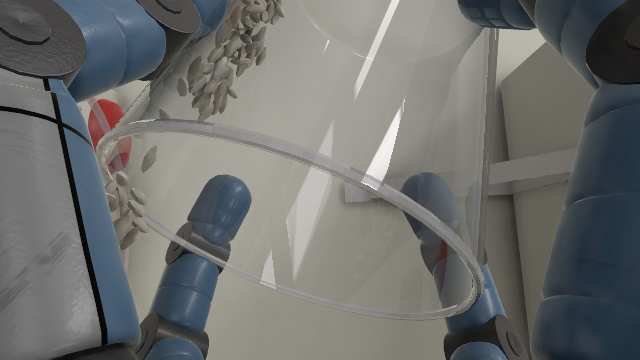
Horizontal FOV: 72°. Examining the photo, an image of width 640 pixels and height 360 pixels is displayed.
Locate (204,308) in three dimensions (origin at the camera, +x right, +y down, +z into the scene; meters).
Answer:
(-0.036, 0.041, 0.138)

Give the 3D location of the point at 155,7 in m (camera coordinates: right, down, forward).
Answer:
(-0.032, -0.033, 0.085)

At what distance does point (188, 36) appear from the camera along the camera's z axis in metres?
0.09

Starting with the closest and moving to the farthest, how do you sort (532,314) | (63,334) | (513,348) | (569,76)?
(63,334) → (513,348) → (569,76) → (532,314)

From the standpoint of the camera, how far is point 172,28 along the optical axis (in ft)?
0.28

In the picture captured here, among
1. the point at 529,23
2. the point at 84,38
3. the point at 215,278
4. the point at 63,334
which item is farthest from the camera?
the point at 215,278

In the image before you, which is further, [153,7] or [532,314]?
[532,314]

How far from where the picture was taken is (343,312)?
1.564 feet

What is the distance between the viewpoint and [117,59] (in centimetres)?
7.5

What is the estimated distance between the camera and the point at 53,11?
65 millimetres

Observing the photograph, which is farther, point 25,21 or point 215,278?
point 215,278

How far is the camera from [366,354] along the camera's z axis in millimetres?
470

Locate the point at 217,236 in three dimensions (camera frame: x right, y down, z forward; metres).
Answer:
(-0.035, 0.019, 0.150)

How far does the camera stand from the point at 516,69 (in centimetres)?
46.7

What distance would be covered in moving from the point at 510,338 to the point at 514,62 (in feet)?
1.53

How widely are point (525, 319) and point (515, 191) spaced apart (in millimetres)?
139

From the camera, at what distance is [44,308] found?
44mm

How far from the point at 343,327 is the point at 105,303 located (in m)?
0.45

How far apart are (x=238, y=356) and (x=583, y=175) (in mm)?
472

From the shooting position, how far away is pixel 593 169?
54mm

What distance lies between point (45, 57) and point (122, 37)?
1.7 cm

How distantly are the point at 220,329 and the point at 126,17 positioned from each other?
1.466 feet

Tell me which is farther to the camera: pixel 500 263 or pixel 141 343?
pixel 500 263
